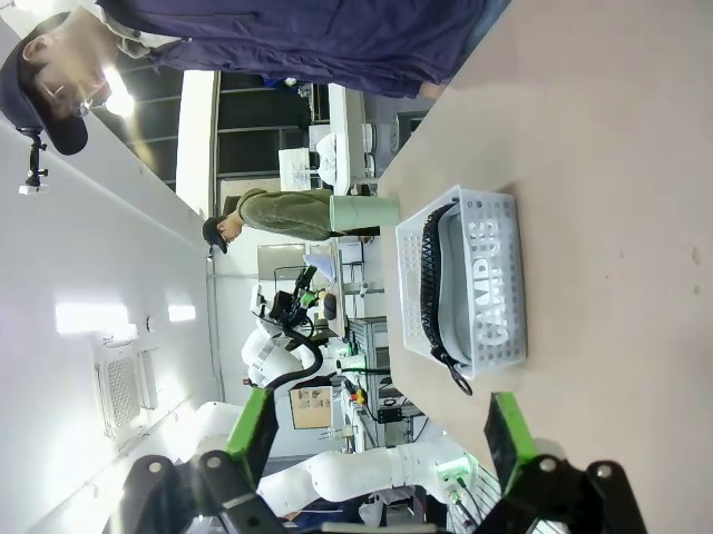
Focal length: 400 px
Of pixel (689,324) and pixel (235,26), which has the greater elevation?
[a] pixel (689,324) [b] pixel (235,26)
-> [b] pixel (235,26)
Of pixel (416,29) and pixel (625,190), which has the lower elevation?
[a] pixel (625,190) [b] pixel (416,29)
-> [a] pixel (625,190)
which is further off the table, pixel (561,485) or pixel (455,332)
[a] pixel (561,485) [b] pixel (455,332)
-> [a] pixel (561,485)
